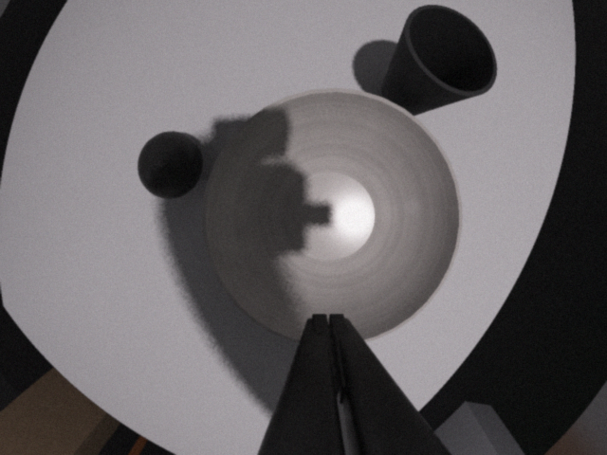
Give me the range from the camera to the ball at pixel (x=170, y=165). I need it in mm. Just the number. 165
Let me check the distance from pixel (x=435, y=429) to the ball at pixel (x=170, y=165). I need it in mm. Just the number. 1889
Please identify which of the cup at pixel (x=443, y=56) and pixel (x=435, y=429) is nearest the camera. cup at pixel (x=443, y=56)
